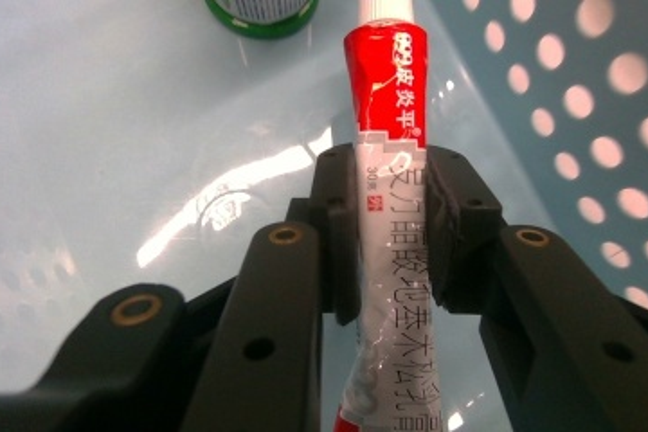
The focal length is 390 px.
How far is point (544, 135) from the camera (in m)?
0.12
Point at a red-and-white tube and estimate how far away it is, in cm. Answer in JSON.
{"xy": [391, 395], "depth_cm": 9.1}
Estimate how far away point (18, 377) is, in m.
0.12
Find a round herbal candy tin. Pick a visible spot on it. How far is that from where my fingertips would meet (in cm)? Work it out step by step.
Where the fingertips would meet: pixel (378, 199), depth ≈ 10.8 cm
Round herbal candy tin: pixel (261, 18), depth ≈ 12.5 cm
Forward = object depth − fingertip depth = 12.5 − 10.8 = 1.7 cm
Right of the fingertips ≈ -3.7 cm
Down from the fingertips ≈ -5.9 cm
Distance = √(forward² + right² + down²) = √(1.7² + (-3.7)² + (-5.9)²) = 7.2 cm
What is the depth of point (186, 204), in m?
0.12
